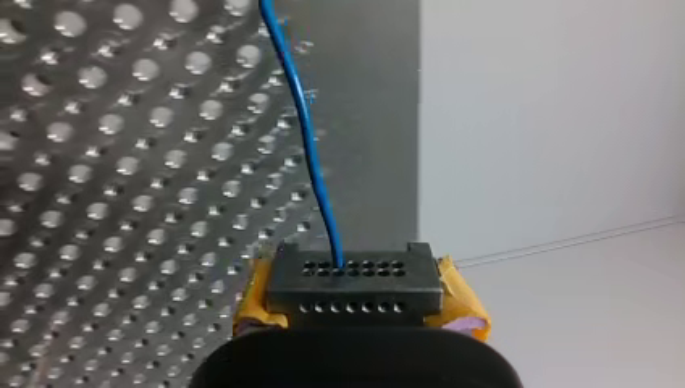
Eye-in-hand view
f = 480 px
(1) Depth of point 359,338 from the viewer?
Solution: 8.1 cm, roughly.
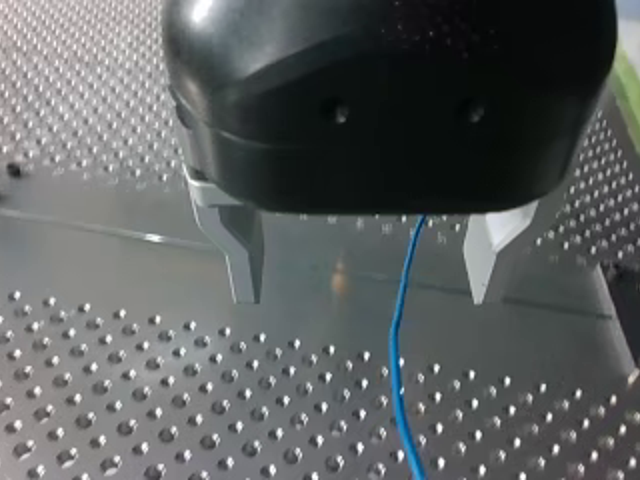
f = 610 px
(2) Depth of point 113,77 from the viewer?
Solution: 56.7 cm, roughly.
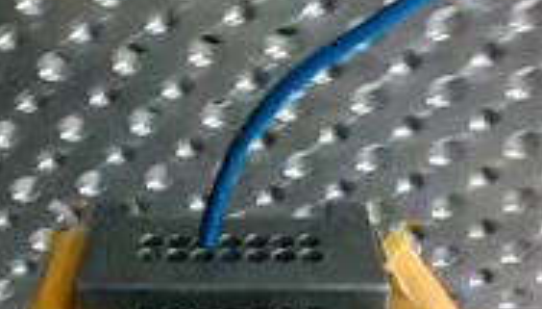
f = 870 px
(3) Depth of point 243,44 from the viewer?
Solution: 22.2 cm, roughly.
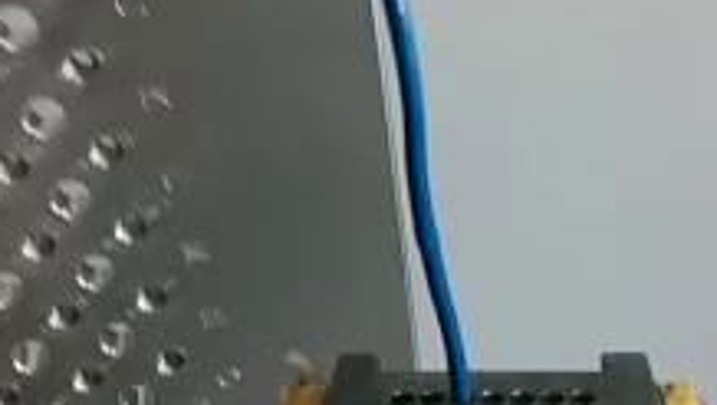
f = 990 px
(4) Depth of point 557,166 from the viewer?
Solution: 105.6 cm, roughly.
